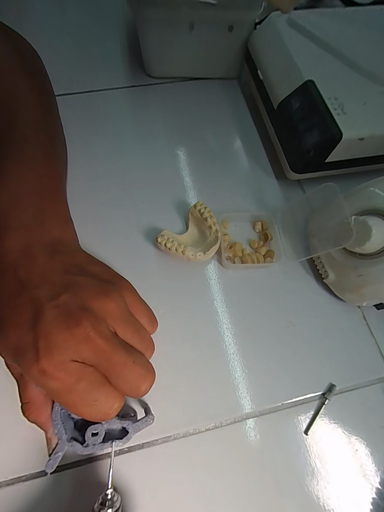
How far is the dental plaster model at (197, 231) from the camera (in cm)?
20.6
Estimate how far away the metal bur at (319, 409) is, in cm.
17.2
